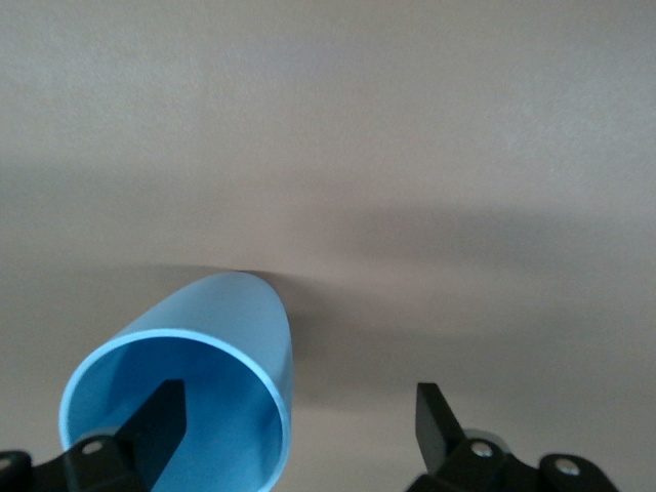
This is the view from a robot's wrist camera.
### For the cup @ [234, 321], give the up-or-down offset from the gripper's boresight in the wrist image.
Move 34mm up.

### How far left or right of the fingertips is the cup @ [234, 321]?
Just about 25mm left.

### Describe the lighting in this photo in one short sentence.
The lighting is dim and soft, with blurry shadows across the surface.

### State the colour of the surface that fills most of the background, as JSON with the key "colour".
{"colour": "grey-beige"}

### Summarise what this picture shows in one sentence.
A blue cup-like object with its open end facing the camera lies on a plain grey-beige surface, with one black gripper finger overlapping its opening and the other off to the right.

